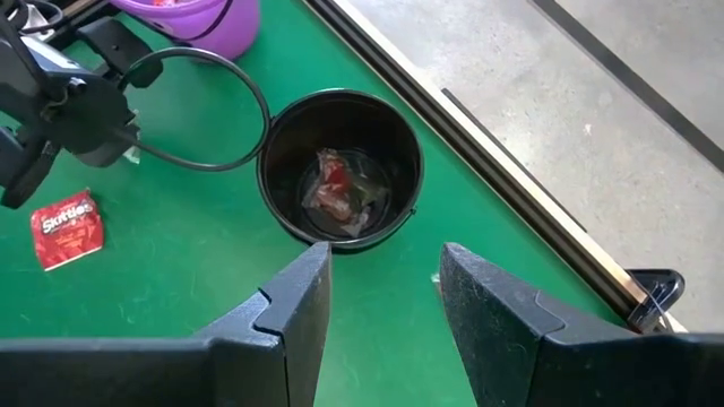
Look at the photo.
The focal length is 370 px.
For this image, is the camera closer to point [439, 381] or not, when compared with point [458, 157]? Answer in JSON. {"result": true}
Looking at this photo, what's the depth of point [391, 19]? In mm, please. No need to be exact. Answer in JSON. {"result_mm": 1441}
Give me the difference in range between point [520, 144] and the black bowl at [338, 170], the first being farther. In mm, please. No need to be exact. Answer in JSON. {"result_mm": 907}
Camera-to-point [127, 304] range? In mm, please. No need to be exact. Answer in JSON. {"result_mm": 406}
Need the closer of point [175, 32] and point [691, 256] to the camera. Answer in JSON. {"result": "point [175, 32]"}
Could you work out the distance between the black bowl at [338, 170] and point [691, 256]? In mm, please. No need to be exact. Answer in JSON. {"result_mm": 1429}
